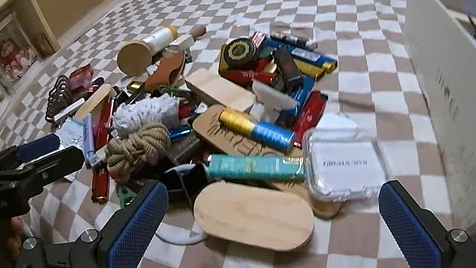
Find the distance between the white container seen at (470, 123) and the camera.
About 0.144 meters.

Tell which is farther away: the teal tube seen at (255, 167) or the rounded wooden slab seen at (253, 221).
The teal tube is more distant.

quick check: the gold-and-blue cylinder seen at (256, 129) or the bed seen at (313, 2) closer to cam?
The gold-and-blue cylinder is closer.

